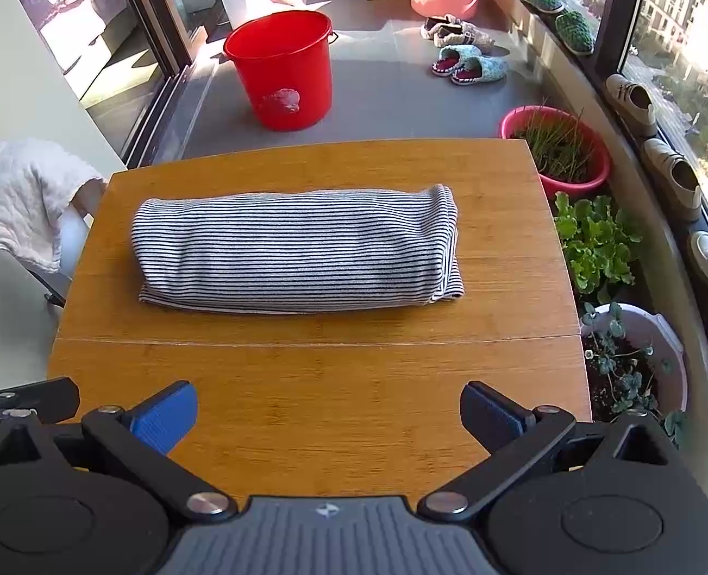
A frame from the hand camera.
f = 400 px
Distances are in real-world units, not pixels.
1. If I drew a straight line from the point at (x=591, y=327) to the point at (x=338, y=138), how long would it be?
0.92 metres
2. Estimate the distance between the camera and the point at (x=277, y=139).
1.26 metres
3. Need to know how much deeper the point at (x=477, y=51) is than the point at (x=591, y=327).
0.57 metres
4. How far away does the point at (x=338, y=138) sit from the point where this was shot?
1.24 metres
